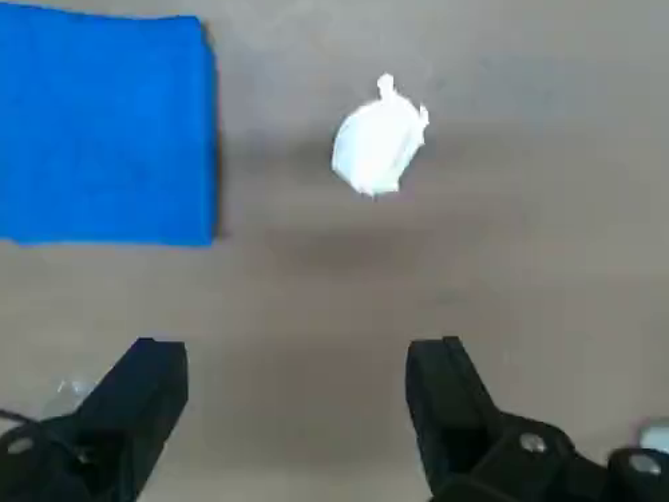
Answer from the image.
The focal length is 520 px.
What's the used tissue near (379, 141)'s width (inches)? 3.1 in.
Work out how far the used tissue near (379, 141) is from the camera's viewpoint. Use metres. 0.405 m.
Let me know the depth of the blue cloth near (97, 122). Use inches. 15.7 in.
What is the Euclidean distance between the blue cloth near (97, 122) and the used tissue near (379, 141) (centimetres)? 21.9 cm.
